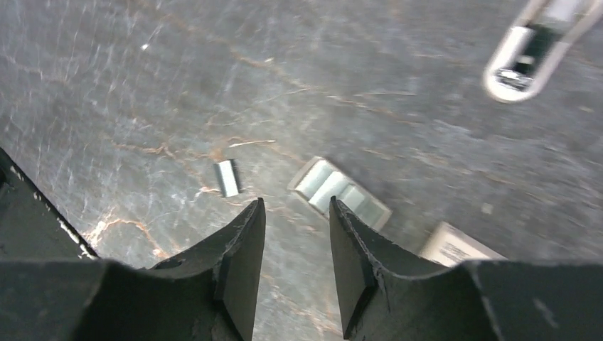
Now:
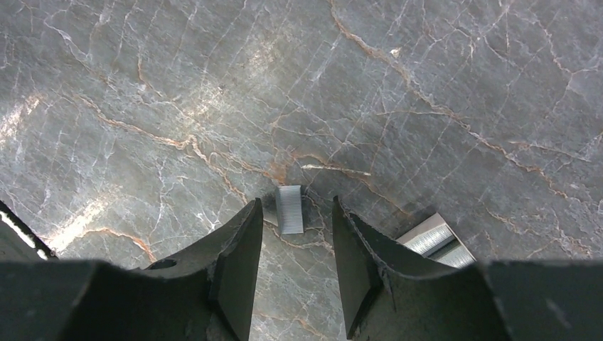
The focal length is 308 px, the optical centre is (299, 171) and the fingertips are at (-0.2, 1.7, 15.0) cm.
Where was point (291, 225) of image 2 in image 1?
[230, 190]
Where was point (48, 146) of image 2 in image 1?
[86, 170]
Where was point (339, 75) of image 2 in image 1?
[240, 83]
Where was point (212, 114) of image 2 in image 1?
[173, 126]
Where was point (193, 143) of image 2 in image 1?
[165, 147]
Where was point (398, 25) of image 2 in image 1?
[267, 45]
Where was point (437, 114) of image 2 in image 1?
[305, 90]
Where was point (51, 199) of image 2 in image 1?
[88, 205]
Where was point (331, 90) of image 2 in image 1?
[237, 93]
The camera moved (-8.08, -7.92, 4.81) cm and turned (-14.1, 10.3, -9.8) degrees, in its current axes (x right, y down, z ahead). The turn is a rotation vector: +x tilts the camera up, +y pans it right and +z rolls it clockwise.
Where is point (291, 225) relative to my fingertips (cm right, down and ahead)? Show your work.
In image 1: (230, 190)
Lens distortion: small
With the camera's turn undone = (230, 190) rotated by (14.1, -10.3, 9.8) degrees = (171, 94)
Parallax in y = 94 − 225 = -131 px
Pixels from centre = 94 − 171 = -77 px
Depth = (focal length × move down − pixels from centre × move ahead) ÷ parallax = (308 × (-7.92) − (-77) × 4.81) ÷ (-131) = (-2439.36 − (-370.37)) ÷ (-131) = -2068.99 ÷ (-131) = 15.8 cm
Right of the camera = (x − centre x) × depth ÷ focal length = (291 − 299) × 15.8 ÷ 308 = -0.4 cm
Down from the camera = (y − centre y) × depth ÷ focal length = (225 − 171) × 15.8 ÷ 308 = 2.8 cm
Offset = (right, down, depth) − fingertips = (-0.4, 2.8, 15.8) − (-0.2, 1.7, 15.0) = (-0.2, 1.1, 0.8) cm
Would the fingertips close on that exact spot? maybe
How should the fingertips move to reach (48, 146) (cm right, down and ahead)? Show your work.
In image 1: (86, 170)
Lens distortion: small
With the camera's turn undone = (86, 170) rotated by (14.1, -10.3, 9.8) degrees = (-12, 35)
Parallax in y = 35 − 146 = -111 px
Pixels from centre = 35 − 171 = -136 px
Depth = (focal length × move down − pixels from centre × move ahead) ÷ parallax = (308 × (-7.92) − (-136) × 4.81) ÷ (-111) = (-2439.36 − (-654.16)) ÷ (-111) = -1785.2 ÷ (-111) = 16.1 cm
Right of the camera ≈ -13.3 cm
Down from the camera ≈ -1.3 cm
Offset = (right, down, depth) − fingertips = (-13.3, -1.3, 16.1) − (-0.2, 1.7, 15.0) = (-13.1, -3.0, 1.1) cm
Would the fingertips close on that exact spot? no
